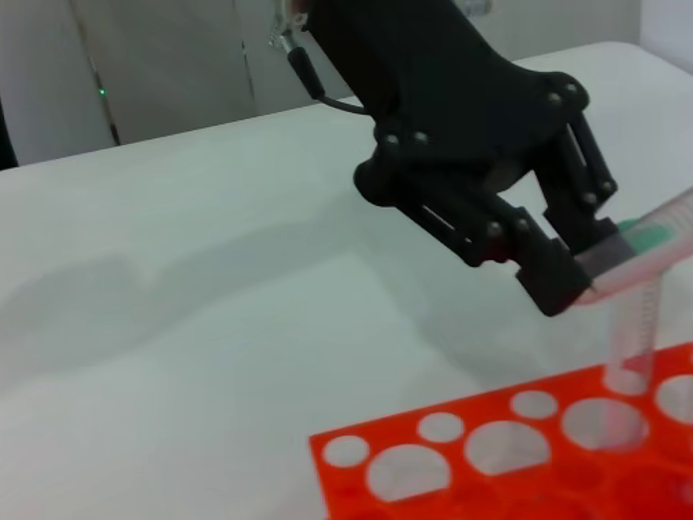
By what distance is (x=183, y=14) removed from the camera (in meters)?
1.959

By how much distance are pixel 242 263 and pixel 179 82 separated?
157.6 cm

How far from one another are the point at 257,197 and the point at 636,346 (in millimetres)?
392

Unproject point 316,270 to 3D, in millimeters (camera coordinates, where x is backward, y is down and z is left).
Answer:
(-554, 7, 20)

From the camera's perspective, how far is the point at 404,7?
12.37 inches

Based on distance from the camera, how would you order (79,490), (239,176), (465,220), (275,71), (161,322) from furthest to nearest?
(275,71) → (239,176) → (161,322) → (79,490) → (465,220)

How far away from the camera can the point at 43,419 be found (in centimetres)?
45.6

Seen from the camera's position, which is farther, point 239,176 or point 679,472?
point 239,176

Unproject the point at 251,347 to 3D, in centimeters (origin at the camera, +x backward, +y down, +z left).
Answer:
(-49.1, 5.2, 5.6)

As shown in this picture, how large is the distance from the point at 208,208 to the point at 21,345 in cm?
18.3

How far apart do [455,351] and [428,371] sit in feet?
0.074

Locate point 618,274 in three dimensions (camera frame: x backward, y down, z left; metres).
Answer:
(-0.277, 0.005, -0.089)

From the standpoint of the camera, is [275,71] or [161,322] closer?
[161,322]

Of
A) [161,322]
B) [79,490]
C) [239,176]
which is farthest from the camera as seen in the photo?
[239,176]

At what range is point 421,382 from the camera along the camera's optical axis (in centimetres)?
45.1

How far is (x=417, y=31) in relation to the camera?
12.18 inches

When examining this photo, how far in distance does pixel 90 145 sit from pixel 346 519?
1913 mm

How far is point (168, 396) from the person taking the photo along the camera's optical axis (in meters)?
0.462

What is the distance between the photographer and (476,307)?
501 mm

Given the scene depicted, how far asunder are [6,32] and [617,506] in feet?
5.927

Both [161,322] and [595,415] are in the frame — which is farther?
[161,322]

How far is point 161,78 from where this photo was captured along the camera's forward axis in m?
2.035

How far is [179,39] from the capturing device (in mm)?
1990
